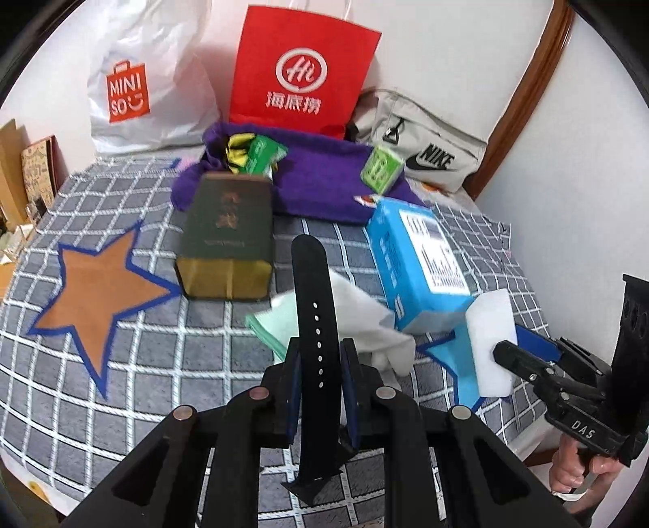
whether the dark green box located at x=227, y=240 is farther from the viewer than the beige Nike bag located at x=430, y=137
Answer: Nope
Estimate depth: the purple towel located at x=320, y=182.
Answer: Approx. 0.37 metres
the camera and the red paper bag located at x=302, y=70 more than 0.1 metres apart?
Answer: Yep
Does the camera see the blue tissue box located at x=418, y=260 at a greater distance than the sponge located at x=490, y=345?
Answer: Yep
